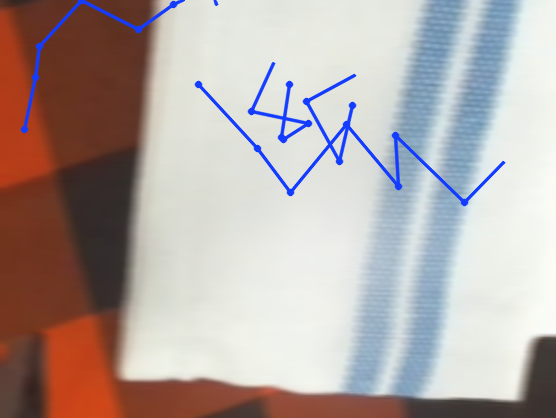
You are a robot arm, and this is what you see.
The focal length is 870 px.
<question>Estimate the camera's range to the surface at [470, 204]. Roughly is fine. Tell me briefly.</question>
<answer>The depth is 0.25 m.</answer>
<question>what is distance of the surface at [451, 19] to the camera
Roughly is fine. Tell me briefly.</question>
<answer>Its depth is about 0.23 m.</answer>
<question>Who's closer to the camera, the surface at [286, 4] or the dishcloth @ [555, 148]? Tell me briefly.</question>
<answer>The surface at [286, 4], I think.</answer>
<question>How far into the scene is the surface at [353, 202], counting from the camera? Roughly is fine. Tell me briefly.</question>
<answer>It's roughly 0.24 m from the lens.</answer>
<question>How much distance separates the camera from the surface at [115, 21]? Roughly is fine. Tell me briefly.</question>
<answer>Depth: 0.21 m.</answer>
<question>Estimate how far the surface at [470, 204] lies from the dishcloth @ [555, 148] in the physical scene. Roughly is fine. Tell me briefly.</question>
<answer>~0.03 m</answer>
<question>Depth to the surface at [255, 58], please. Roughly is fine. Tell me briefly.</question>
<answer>The camera is 0.22 m from the surface at [255, 58].</answer>
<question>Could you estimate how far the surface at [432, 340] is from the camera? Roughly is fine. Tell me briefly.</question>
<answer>It's roughly 0.26 m from the lens.</answer>
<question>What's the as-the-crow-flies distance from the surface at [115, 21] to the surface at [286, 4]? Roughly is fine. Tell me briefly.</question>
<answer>That's roughly 0.04 m.</answer>
